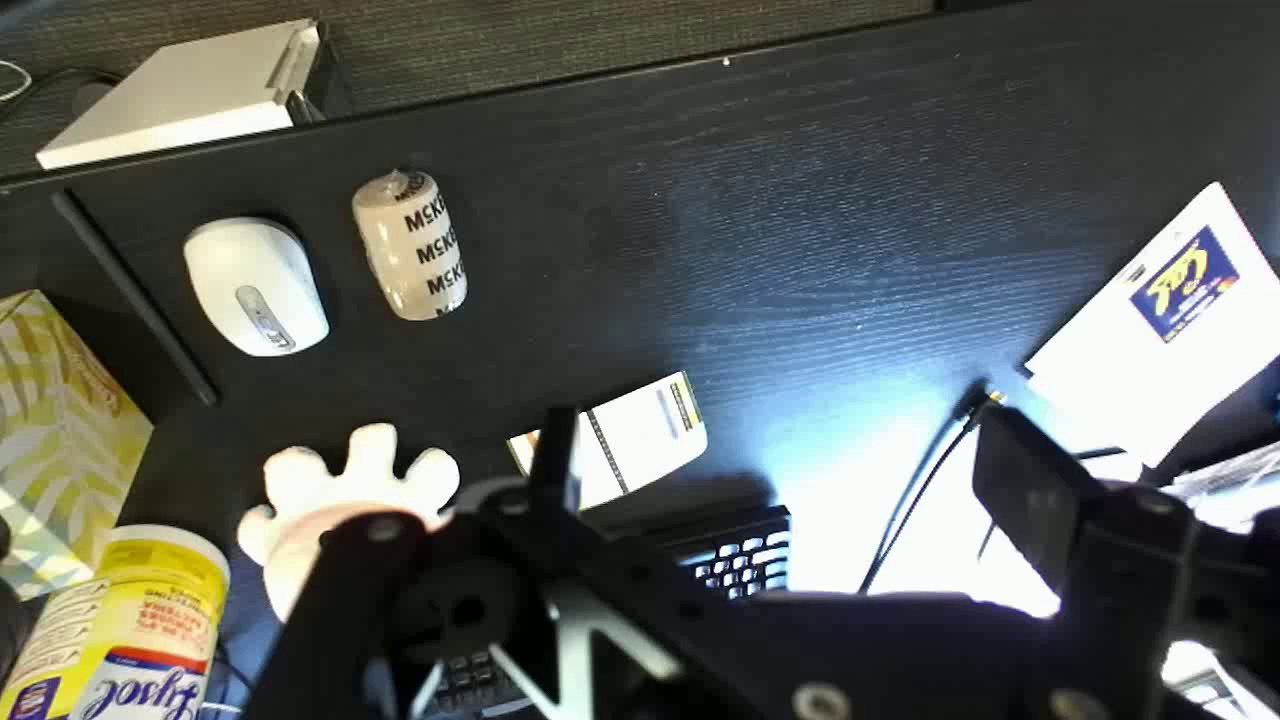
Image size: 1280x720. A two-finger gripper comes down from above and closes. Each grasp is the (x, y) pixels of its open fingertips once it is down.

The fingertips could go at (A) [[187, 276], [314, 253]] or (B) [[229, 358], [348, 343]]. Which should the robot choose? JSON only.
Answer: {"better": "A", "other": "slips"}

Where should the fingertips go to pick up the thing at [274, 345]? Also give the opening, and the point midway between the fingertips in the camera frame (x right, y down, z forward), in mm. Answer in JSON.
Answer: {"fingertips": [[190, 297], [328, 270]], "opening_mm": 81, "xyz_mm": [-237, -49, 454]}

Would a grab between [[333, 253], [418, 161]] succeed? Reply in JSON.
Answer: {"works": false, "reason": "slips"}

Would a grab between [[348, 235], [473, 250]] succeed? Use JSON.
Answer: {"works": true}

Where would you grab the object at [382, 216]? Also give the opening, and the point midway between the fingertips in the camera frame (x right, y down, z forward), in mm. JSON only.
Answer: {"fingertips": [[353, 255], [470, 230]], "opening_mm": 72, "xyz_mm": [-144, -74, 457]}

